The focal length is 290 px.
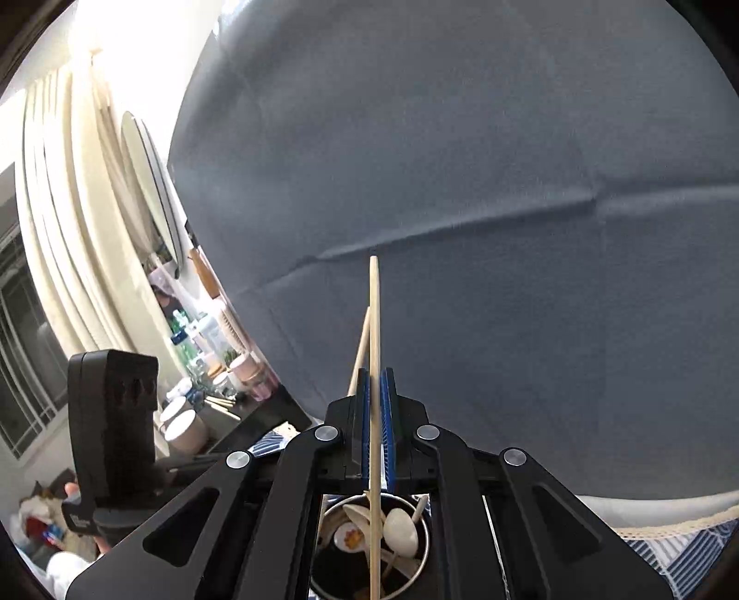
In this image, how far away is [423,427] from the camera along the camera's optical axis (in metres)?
0.082

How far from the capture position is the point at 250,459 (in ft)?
0.215

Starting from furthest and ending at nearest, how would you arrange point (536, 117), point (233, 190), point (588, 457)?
point (233, 190) → point (588, 457) → point (536, 117)

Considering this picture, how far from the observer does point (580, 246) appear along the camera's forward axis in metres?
0.105

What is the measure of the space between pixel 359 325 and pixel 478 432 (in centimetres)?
15.3

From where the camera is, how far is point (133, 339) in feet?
2.675

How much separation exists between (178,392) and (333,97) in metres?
0.911

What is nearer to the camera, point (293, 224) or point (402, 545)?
point (402, 545)

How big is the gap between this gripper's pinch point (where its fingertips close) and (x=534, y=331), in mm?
100

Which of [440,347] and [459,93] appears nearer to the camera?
[459,93]

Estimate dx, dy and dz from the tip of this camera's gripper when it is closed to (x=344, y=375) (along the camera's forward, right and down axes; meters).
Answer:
(0.215, -0.030, 0.048)

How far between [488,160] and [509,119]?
0.96 inches

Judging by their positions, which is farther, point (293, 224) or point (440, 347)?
point (293, 224)

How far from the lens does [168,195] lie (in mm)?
483

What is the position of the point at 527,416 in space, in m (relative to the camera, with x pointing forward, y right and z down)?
(0.183, 0.123, 0.085)

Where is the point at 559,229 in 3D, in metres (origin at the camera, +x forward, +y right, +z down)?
(0.108, 0.090, -0.036)

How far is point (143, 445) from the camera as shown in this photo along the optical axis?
0.132 meters

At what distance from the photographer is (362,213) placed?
18.5 cm

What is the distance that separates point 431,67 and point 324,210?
13.2cm

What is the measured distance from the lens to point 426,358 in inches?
8.80

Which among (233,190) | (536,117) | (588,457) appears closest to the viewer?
(536,117)

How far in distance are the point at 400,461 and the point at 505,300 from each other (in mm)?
114

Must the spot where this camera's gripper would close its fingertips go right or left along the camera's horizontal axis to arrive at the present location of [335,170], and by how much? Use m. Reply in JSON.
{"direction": "left", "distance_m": 0.024}

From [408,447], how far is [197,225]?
0.511 meters

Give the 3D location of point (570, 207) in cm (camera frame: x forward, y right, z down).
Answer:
(9.9, 9.1, -4.5)

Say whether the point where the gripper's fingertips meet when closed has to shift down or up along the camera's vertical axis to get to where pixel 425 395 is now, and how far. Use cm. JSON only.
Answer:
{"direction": "down", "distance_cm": 4.7}

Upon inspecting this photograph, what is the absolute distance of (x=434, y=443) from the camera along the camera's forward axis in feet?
0.242
